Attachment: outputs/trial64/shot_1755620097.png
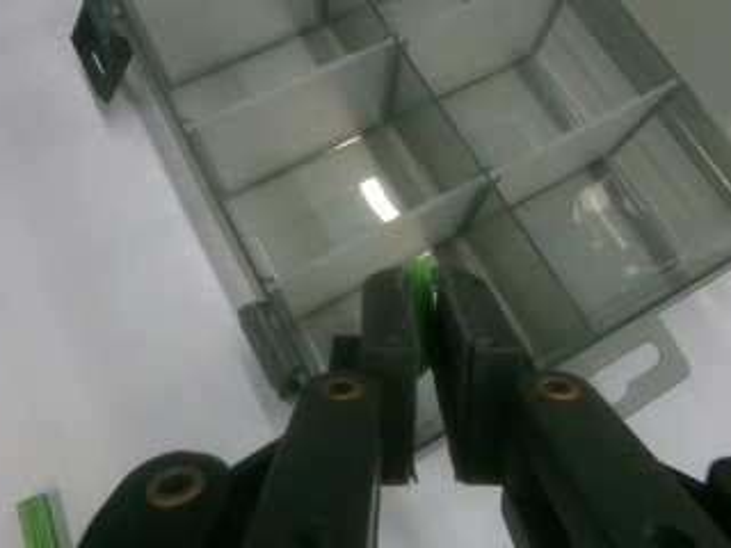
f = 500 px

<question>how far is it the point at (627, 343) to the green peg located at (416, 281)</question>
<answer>65 millimeters</answer>
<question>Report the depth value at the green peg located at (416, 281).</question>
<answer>91 millimeters</answer>
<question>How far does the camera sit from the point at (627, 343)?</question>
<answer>121 millimeters</answer>
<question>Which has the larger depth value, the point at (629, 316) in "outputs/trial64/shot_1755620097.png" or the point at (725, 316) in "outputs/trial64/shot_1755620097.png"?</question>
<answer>the point at (725, 316) in "outputs/trial64/shot_1755620097.png"</answer>
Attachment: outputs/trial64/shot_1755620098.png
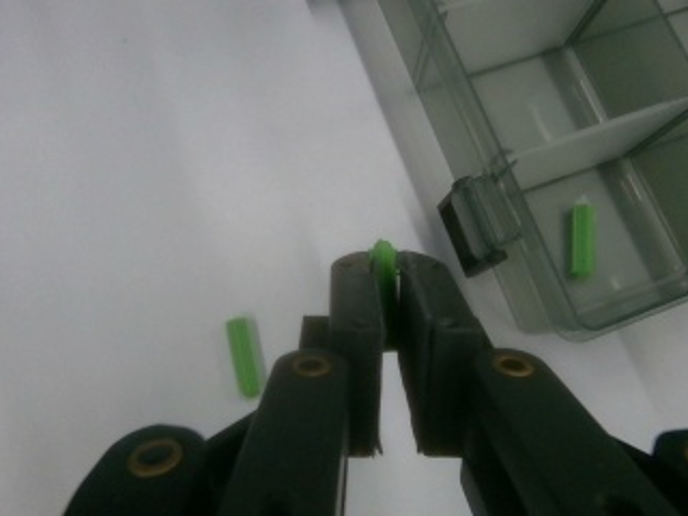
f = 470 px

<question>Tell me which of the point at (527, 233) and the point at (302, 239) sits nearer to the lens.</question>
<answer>the point at (527, 233)</answer>
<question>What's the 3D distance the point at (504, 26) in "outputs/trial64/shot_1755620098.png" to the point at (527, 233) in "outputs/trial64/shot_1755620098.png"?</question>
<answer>74 millimeters</answer>
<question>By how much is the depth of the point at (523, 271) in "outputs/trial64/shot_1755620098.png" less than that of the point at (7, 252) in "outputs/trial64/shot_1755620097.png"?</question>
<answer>34 millimeters</answer>
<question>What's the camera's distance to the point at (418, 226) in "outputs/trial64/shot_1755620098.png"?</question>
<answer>162 millimeters</answer>
